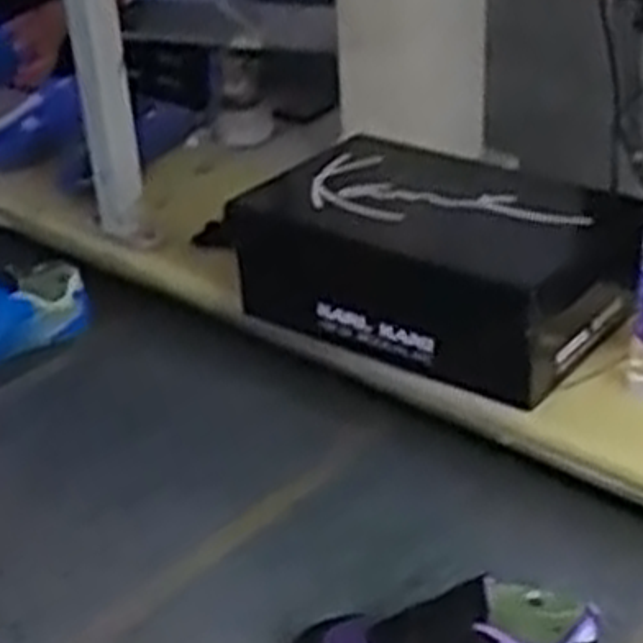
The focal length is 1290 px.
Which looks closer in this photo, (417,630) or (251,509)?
(417,630)

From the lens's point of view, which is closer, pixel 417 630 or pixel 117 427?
pixel 417 630

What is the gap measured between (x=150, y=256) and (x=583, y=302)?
1.768 ft

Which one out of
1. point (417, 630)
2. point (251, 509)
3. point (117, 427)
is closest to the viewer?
point (417, 630)

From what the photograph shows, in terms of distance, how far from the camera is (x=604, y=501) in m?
1.15

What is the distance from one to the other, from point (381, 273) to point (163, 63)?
1715 millimetres

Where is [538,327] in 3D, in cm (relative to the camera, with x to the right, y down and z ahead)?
(20.1, 0.6, 121.5)

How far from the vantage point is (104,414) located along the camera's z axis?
4.382 ft

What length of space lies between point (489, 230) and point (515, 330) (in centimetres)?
27.1

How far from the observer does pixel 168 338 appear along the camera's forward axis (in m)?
1.44

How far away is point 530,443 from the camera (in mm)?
1207

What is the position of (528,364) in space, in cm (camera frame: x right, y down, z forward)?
(19.0, 4.1, 119.9)

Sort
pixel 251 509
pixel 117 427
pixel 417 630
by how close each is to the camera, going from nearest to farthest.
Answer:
1. pixel 417 630
2. pixel 251 509
3. pixel 117 427

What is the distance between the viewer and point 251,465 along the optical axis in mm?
1235

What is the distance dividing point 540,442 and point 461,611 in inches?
11.34

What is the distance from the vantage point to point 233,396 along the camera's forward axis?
133.6 centimetres

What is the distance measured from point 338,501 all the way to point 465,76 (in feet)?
2.79

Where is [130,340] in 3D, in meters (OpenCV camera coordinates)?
(-0.214, 0.021, 1.441)

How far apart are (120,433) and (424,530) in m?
0.34

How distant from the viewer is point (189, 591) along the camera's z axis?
106.7cm

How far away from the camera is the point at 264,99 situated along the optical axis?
6.854 feet

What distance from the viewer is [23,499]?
1.22m
